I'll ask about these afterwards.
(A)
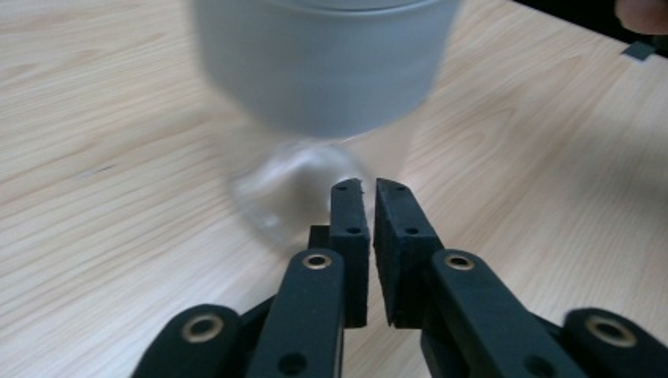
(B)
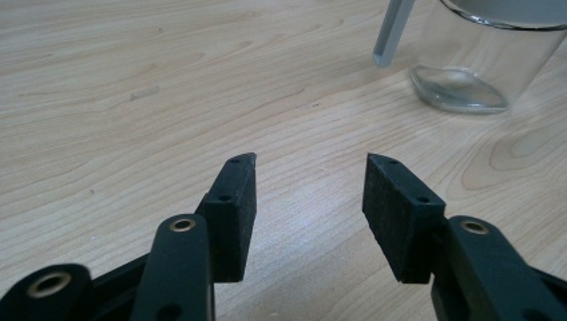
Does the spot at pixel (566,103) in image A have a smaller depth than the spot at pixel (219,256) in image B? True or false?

False

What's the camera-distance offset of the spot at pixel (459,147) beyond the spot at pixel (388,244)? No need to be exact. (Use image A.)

252 mm

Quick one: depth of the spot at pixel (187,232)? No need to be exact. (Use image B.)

67 mm

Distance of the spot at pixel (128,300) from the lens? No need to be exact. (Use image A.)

201 mm

